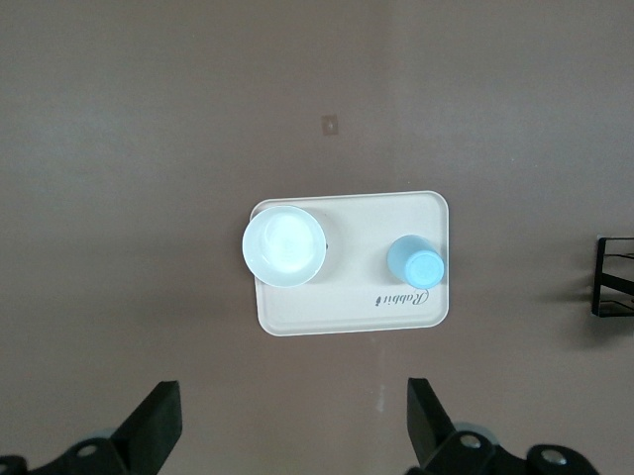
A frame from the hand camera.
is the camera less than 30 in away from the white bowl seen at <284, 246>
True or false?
true
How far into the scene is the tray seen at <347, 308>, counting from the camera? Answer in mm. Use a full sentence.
From where the picture was taken, the tray seen at <347, 308> is about 618 mm away.
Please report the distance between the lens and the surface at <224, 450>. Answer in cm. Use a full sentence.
The depth of the surface at <224, 450> is 65.5 cm.
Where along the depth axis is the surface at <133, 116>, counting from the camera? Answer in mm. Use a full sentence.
The surface at <133, 116> has a depth from the camera of 567 mm.
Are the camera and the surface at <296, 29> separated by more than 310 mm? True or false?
true
